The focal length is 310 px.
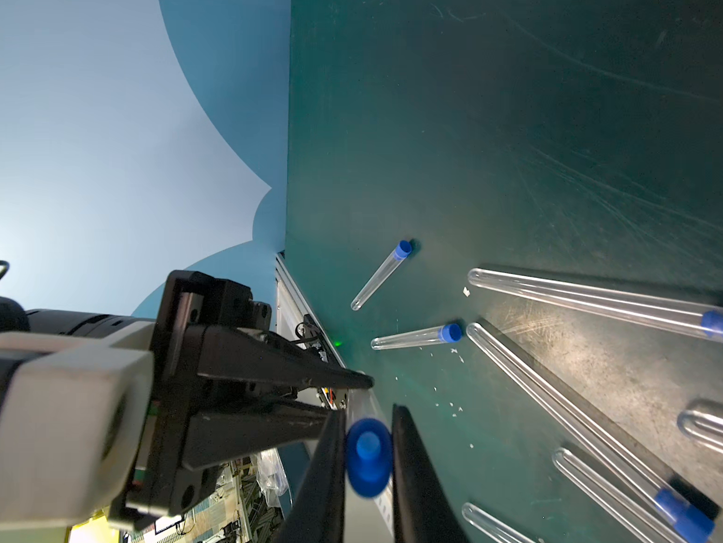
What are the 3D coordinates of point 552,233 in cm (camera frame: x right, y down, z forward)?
(12.9, -2.4, 21.0)

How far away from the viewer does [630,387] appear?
0.188 m

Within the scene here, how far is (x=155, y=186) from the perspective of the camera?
23.15 inches

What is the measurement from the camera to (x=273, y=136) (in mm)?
622

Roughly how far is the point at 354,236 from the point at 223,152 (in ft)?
1.160

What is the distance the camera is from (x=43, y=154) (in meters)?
0.498

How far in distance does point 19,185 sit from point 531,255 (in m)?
0.748

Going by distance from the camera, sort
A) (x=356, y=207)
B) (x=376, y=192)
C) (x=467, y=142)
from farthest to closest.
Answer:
1. (x=356, y=207)
2. (x=376, y=192)
3. (x=467, y=142)

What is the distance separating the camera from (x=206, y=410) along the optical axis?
0.146 meters

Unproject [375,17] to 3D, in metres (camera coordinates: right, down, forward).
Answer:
(0.015, -0.262, 0.329)

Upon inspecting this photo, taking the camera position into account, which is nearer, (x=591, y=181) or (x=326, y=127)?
(x=591, y=181)

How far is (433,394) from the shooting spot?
0.345 m

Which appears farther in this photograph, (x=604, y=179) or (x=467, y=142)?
(x=467, y=142)

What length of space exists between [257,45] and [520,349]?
0.597 meters

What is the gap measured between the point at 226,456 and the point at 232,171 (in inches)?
23.27

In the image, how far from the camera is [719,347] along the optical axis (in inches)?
6.03

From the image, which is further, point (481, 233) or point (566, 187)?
point (481, 233)

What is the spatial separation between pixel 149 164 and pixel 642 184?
686mm

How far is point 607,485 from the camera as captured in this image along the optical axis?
208mm

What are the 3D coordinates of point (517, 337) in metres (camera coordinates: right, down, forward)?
(0.121, 0.047, 0.245)

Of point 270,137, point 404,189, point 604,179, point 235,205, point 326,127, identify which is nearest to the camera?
point 604,179

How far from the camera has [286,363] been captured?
0.491 feet

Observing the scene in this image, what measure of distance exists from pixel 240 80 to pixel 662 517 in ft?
2.290
